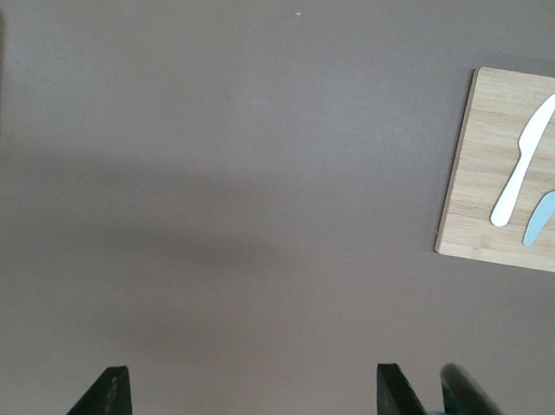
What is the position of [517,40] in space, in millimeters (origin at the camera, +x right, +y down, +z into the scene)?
(297, -206, 516)

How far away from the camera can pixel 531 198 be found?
53.2cm

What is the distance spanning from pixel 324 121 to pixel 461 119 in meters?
0.175

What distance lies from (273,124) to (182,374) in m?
0.377

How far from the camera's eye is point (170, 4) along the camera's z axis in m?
0.526

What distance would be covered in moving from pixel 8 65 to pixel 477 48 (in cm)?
59.7

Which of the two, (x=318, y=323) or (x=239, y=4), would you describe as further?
(x=318, y=323)

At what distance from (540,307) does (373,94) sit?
0.370m

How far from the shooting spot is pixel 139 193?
56.2 centimetres

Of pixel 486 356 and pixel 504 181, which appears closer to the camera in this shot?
pixel 504 181

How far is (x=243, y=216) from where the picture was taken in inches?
22.09

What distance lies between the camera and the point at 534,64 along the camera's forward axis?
0.519 meters

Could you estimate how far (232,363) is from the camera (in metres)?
0.593

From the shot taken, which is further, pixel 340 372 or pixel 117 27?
pixel 340 372

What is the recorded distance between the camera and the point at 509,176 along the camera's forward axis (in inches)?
20.84

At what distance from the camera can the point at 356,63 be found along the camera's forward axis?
527 millimetres

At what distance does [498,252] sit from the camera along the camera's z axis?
1.785ft

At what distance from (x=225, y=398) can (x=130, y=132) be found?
0.398 metres

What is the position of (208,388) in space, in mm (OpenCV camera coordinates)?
(-101, 264, 600)

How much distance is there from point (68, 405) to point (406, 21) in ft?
2.337

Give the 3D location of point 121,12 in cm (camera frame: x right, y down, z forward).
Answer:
(-19.5, -24.5, 52.9)
